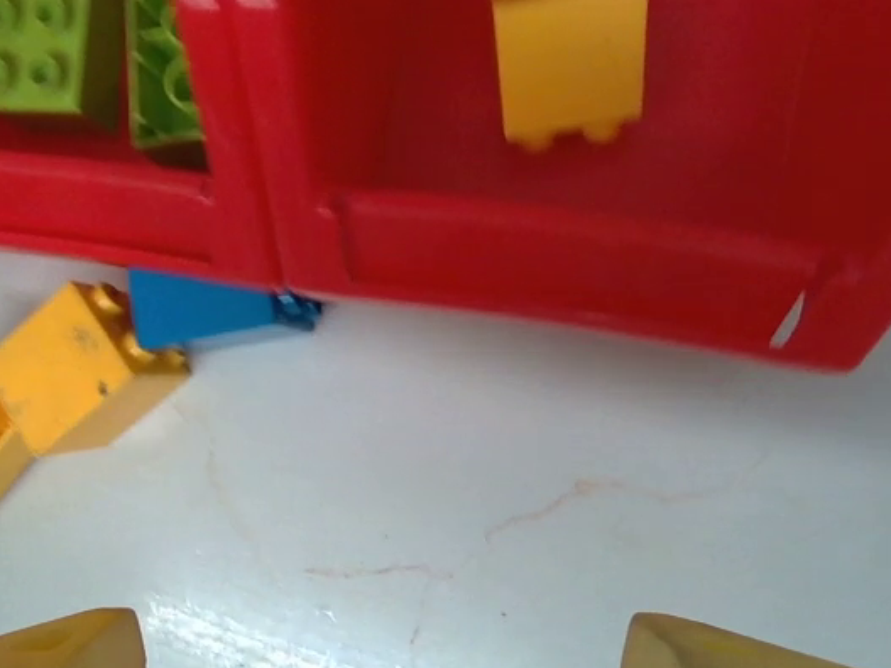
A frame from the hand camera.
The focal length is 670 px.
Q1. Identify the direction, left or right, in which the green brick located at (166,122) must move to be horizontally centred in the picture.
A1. Right.

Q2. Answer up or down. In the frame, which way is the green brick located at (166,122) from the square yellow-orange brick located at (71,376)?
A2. Up.

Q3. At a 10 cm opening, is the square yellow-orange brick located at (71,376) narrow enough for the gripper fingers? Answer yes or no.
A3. Yes.

